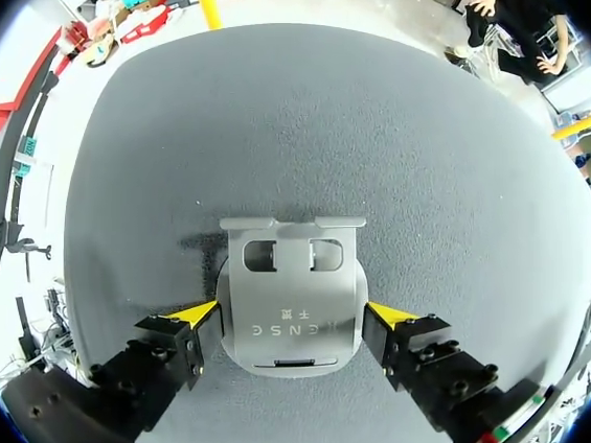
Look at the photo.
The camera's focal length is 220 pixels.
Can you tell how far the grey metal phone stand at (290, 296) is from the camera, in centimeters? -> Approx. 9.5cm.
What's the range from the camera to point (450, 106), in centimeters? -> Approx. 12.8cm.
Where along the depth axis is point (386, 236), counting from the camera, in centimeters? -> Approx. 11.7cm.
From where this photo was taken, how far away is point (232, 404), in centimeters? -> Approx. 10.5cm.
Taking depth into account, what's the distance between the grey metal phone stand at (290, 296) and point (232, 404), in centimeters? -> Approx. 9.7cm.
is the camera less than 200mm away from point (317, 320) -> Yes.
